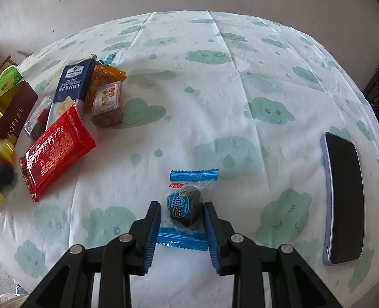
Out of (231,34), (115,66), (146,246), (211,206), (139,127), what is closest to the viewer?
(146,246)

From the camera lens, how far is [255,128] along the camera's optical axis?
0.164 meters

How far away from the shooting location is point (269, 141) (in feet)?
0.517

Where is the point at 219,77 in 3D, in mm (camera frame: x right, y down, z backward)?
(40, -102, -204)

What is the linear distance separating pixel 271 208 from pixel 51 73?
46.1cm

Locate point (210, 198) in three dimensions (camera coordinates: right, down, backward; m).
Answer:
(0.017, 0.036, -0.132)

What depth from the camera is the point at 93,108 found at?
0.152m

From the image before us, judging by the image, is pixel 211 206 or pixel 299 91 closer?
pixel 211 206

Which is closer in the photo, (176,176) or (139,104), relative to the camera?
(176,176)

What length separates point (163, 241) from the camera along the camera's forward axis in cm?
10.8

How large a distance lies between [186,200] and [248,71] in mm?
207

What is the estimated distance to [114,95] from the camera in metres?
0.157

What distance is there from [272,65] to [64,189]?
33.6cm

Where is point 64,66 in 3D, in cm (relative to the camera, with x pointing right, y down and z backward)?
(-26.8, -19.7, -25.3)

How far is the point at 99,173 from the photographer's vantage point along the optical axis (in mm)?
142

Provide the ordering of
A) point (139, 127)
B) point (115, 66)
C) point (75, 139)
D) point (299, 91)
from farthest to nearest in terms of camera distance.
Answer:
point (115, 66) > point (299, 91) > point (139, 127) > point (75, 139)

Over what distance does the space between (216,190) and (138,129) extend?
98mm

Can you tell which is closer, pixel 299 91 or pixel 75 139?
pixel 75 139

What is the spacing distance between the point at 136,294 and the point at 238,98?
0.724 feet

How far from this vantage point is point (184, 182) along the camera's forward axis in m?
0.128

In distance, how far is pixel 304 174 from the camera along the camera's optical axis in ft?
0.459

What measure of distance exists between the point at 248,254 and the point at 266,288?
79mm

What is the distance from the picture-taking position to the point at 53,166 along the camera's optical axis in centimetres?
12.5
